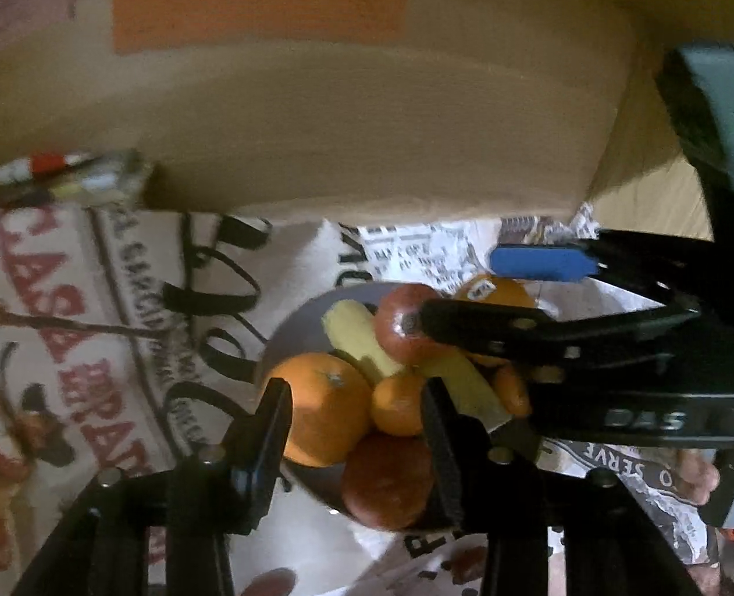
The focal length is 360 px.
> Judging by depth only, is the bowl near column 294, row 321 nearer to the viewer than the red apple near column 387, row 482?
No
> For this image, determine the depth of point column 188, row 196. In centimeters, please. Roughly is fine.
About 24 centimeters from the camera.
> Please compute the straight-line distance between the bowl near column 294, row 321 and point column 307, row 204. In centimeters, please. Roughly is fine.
It's about 10 centimeters.
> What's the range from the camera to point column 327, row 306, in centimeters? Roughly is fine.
Estimated at 27 centimeters.
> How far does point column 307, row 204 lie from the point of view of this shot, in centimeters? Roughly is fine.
Estimated at 29 centimeters.
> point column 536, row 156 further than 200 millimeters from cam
Yes
